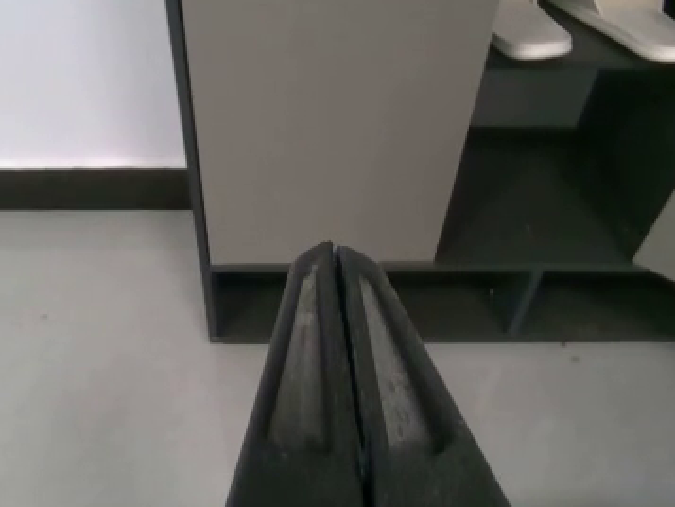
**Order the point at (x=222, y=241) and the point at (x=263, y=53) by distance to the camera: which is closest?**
the point at (x=263, y=53)

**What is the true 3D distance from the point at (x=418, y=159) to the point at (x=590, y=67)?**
20.7 cm

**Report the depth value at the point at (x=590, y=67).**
67.4 cm

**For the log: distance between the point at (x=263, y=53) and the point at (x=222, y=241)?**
22.3 cm

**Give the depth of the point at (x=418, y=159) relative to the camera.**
64.8 cm

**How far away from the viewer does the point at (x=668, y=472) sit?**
78.7 cm

